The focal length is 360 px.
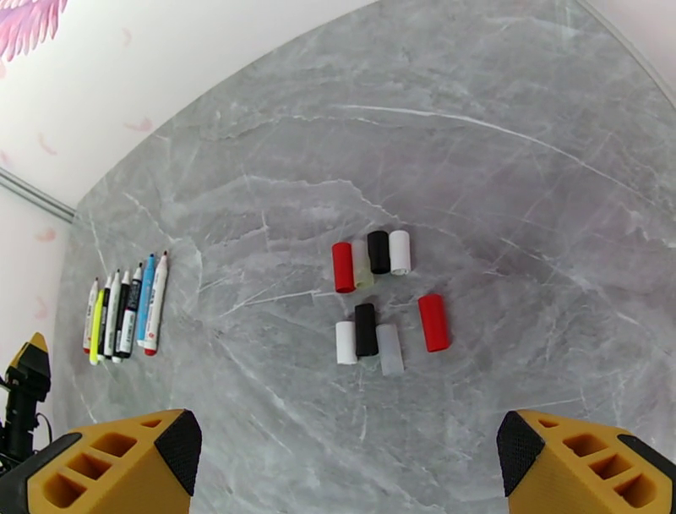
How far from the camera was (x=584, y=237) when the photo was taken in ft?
0.705

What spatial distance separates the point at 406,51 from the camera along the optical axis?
13.96 inches

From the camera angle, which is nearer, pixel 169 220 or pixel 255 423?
pixel 255 423

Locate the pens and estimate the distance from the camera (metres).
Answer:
[127, 308], 0.403 metres

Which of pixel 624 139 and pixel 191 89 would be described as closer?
pixel 624 139

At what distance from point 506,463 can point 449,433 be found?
14.6 centimetres

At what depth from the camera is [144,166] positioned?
55.0 centimetres

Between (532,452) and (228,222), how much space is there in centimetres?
36.7

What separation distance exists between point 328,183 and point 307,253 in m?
0.071

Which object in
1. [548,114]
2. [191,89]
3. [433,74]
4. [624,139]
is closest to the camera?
[624,139]

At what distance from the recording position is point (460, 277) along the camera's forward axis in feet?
0.820

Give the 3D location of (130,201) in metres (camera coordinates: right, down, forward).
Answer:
(-0.375, -0.100, 0.528)

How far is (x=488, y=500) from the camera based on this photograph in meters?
0.184

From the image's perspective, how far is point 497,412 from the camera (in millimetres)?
206

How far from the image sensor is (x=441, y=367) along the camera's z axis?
23.4 centimetres

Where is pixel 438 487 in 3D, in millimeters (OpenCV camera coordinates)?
(64, 158, 202)

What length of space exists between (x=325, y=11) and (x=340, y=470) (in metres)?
0.565

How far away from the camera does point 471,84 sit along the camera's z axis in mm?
301
